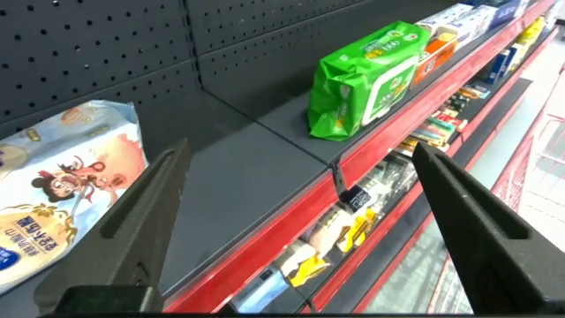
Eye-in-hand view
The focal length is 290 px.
Q: How far does the green pack seen at (366,79) extend at its longest in m?
A: 0.21 m.
Q: Which has more distance from the camera: the green pack seen at (366,79) or the cartoon pack seen at (62,195)?
A: The green pack.
Q: Taking depth into account, what's the distance between the cartoon pack seen at (62,195) and the green pack seen at (366,79) in m?
A: 0.33 m.
